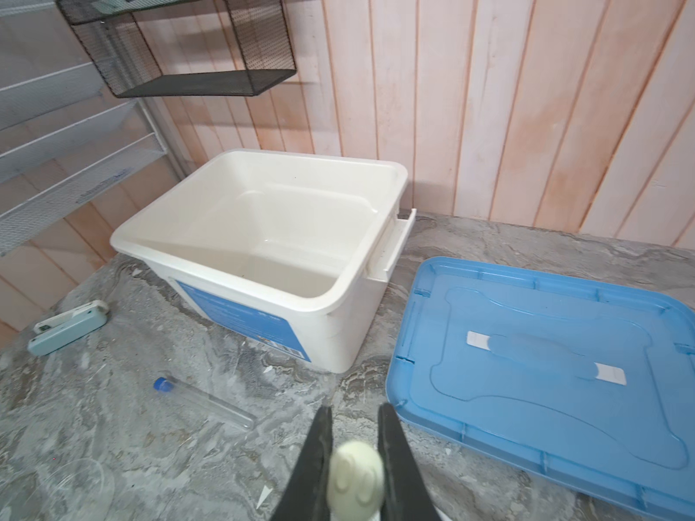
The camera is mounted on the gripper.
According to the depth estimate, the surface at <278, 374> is 39.7 centimeters from the camera.
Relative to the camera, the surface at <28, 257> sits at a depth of 58.2 centimeters.
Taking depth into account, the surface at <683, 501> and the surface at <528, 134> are 40.9 centimeters apart.
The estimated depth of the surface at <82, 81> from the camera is 55.4 centimeters.
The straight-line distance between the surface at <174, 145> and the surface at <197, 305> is 53.5 centimeters.
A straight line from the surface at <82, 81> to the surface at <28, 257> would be 33.7 centimeters long.
